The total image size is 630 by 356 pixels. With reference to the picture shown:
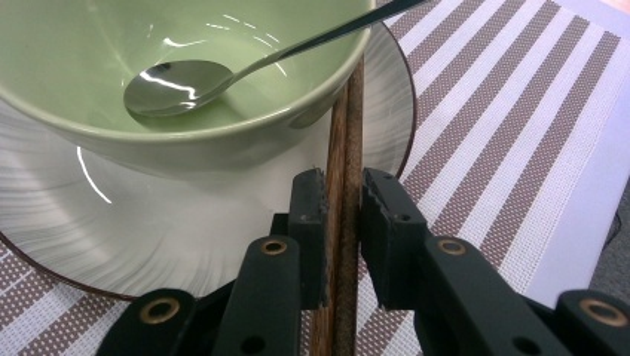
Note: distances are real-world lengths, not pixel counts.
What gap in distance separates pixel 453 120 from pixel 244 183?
120 millimetres

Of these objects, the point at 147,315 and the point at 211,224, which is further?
the point at 211,224

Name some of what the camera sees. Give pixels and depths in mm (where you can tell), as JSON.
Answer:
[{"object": "spoon", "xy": [179, 85], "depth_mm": 142}, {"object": "chopsticks", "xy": [349, 132]}]

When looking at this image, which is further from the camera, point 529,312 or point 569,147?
point 569,147

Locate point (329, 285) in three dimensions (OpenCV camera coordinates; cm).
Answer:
(0.4, 2.7, 8.0)

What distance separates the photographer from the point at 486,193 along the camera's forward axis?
0.532 feet

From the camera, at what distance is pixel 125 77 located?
146 millimetres

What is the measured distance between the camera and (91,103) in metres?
0.127

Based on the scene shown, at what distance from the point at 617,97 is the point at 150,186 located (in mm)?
274

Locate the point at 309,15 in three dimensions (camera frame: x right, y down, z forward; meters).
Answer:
(-0.002, -0.069, 0.137)

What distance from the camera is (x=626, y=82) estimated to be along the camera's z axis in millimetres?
208

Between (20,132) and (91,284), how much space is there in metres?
0.079

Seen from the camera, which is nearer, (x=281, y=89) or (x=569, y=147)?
(x=281, y=89)

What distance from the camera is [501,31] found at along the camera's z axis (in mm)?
218

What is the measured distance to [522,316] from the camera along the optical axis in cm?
5.1

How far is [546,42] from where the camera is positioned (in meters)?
0.218

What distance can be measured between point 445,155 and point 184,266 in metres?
0.135

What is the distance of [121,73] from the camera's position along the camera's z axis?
0.476ft
